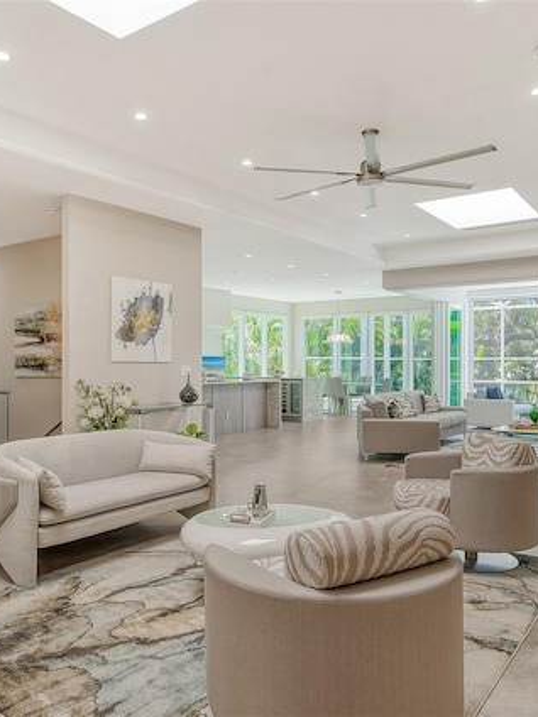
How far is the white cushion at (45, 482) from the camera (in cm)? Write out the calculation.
Endpoints: (29, 459), (61, 514)
Real span ≈ 38.3 cm
Span in the image = √((61 − 29)² + (514 − 459)²) = 64 px
Focal length ≈ 600 px
Depth = focal length × real span ÷ span in the image = 600 × 38.3 ÷ 64 = 359.1 cm
